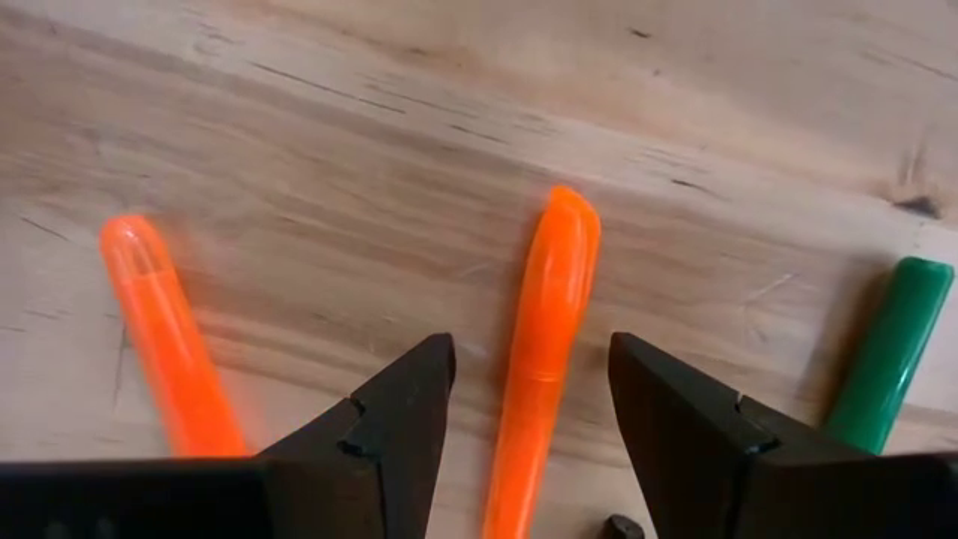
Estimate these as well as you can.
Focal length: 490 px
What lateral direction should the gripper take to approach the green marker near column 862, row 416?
right

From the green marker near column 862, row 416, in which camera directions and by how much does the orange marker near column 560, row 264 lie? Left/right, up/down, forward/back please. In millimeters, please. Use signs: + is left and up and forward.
(+72, +35, -15)

